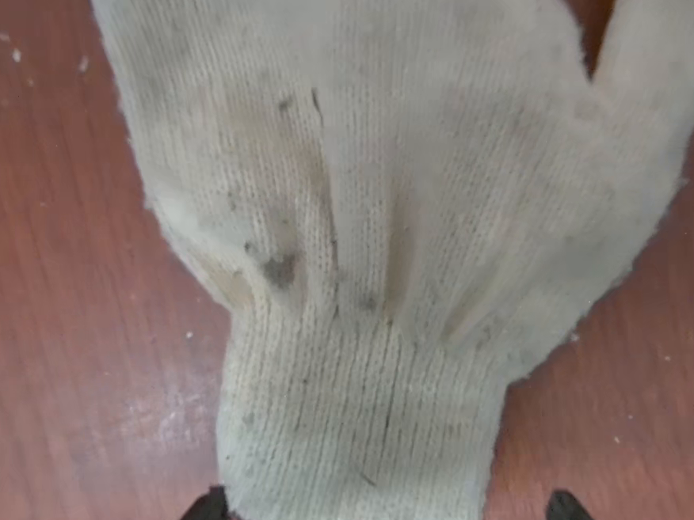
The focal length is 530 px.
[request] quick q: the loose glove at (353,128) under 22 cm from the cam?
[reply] Yep.
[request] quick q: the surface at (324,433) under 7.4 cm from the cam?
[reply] Nope.
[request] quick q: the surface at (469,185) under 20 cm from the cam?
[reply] Yep.
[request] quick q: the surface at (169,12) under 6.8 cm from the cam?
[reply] Nope.
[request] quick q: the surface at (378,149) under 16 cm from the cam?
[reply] Yep.
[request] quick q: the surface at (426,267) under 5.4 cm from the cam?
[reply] Nope.
